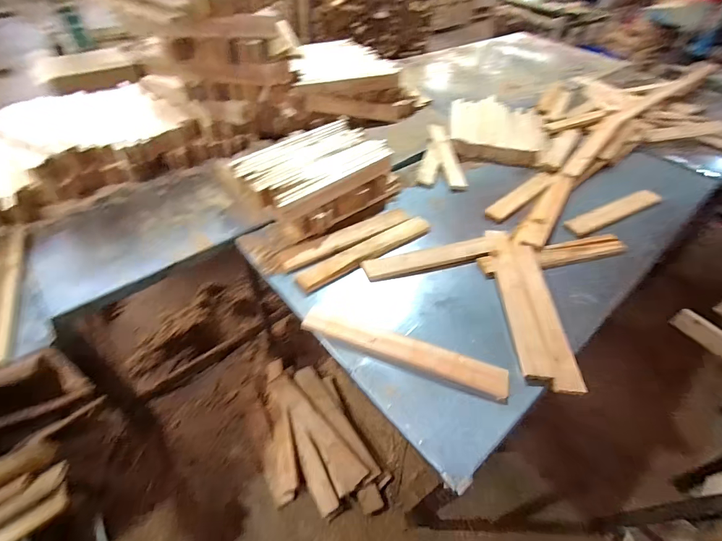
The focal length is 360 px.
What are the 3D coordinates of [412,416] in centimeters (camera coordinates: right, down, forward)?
(11.7, 33.0, 80.6)

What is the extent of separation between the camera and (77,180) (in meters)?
1.183

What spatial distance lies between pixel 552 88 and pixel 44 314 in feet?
8.136

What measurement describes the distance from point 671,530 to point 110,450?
1.881 metres

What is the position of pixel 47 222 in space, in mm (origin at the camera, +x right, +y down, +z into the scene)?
(-986, -152, 1121)

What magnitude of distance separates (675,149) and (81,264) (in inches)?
106.85

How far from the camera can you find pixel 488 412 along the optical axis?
0.802m

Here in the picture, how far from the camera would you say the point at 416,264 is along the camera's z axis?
1102 millimetres

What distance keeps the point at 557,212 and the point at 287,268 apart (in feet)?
3.202

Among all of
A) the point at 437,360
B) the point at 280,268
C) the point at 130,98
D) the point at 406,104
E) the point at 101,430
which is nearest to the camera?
the point at 437,360

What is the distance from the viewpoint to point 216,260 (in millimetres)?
1792

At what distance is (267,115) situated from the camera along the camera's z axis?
1438 millimetres

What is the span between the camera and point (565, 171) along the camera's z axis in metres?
1.431

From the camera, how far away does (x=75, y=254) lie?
1061mm

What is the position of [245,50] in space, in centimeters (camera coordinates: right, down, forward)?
(-40.8, -77.7, 126.3)

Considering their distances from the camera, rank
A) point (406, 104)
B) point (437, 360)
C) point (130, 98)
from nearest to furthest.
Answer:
1. point (437, 360)
2. point (130, 98)
3. point (406, 104)

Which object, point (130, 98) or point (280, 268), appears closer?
point (280, 268)

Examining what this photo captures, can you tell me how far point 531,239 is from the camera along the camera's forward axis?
117.9 cm

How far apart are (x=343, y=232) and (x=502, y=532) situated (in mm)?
1116

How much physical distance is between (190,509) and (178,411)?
347 mm

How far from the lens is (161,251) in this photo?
1.124 m

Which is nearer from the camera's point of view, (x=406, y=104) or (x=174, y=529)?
(x=174, y=529)

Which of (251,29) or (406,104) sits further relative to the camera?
(406,104)
